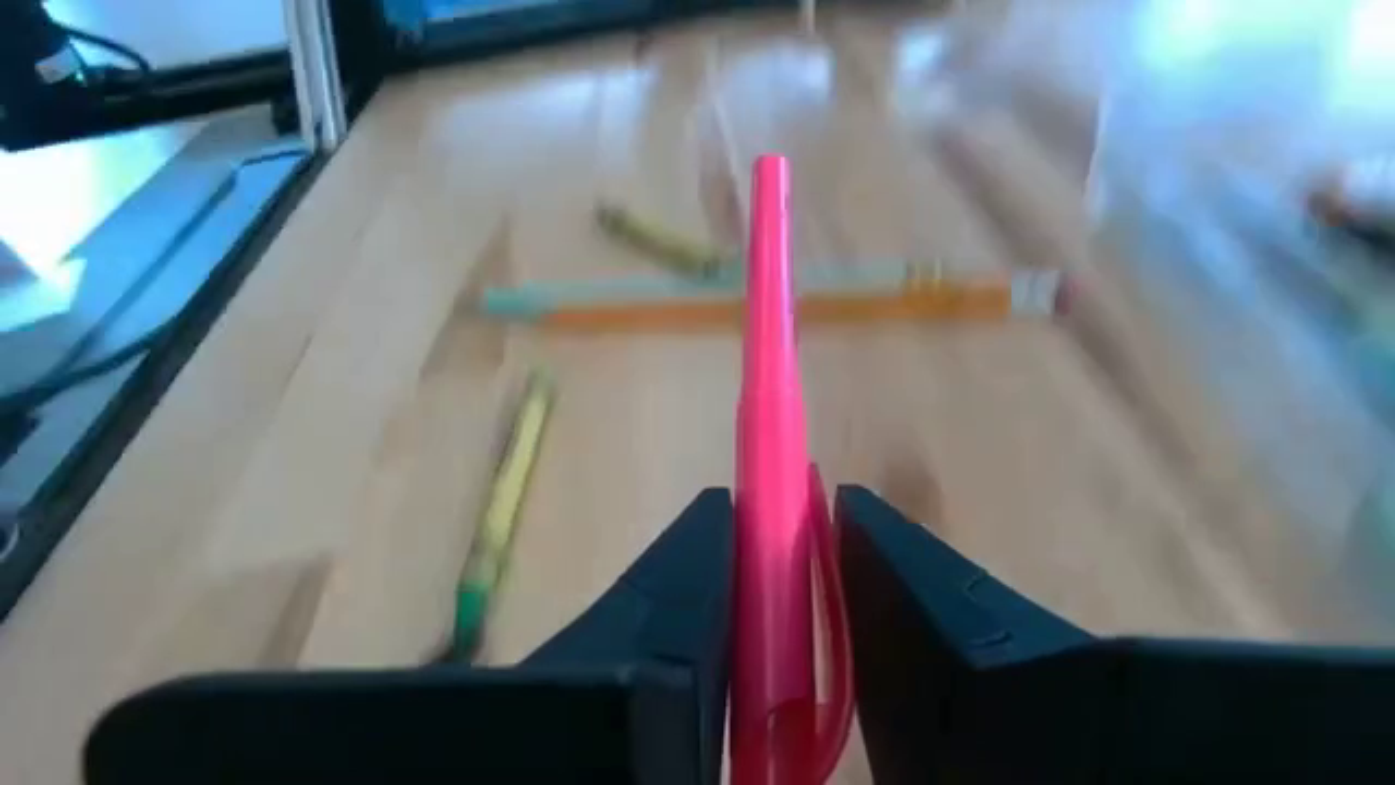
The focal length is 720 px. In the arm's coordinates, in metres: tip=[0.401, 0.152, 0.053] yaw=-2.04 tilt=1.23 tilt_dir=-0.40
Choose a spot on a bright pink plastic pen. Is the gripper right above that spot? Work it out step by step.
Bright pink plastic pen: at (768, 371)
Spot straight below the gripper: (774, 517)
Offset right in the image ≈ 0.001 m
Offset up in the image ≈ 0.029 m
Image right, in the arm's axes = (cos(yaw), sin(yaw)) = (cos(-2.04), sin(-2.04)) = (-0.452, -0.892)
Image up, in the arm's axes = (-sin(yaw), cos(yaw)) = (0.892, -0.452)
Move = offset right × image right + offset up × image up = 0.001 × (-0.452, -0.892) + 0.029 × (0.892, -0.452) = (0.025, -0.014) m
Goal = tip + move = (0.401, 0.152) + (0.025, -0.014) = (0.426, 0.138) m
Distance to move = √(0.025² + (-0.014)²) = 0.029 m
Lined up (within 0.02 m)? 0.029 ≥ 0.02, so no
